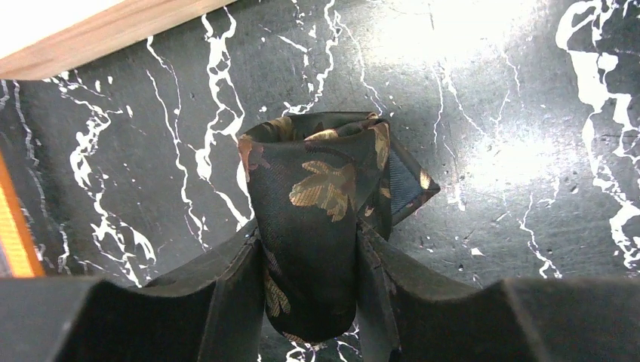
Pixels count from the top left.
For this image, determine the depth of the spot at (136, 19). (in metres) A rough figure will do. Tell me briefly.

The distance between the lens and the spot at (136, 19) is 0.17 m.

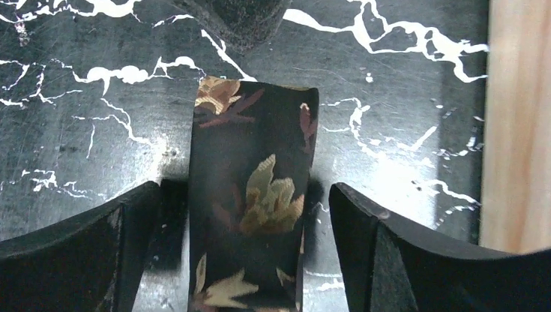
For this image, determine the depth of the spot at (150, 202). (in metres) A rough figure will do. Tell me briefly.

The distance between the lens and the spot at (150, 202) is 0.14 m.

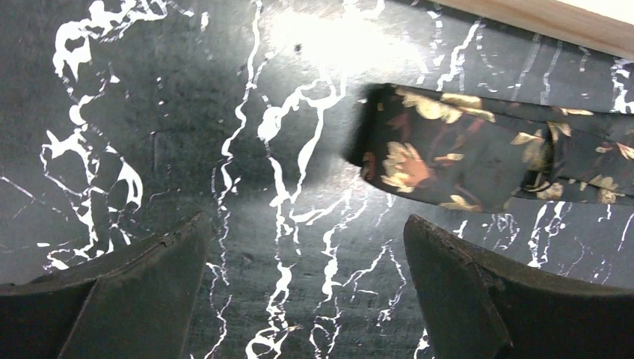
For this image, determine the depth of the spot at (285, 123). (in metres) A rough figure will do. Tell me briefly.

The distance between the lens and the spot at (285, 123) is 0.19 m.

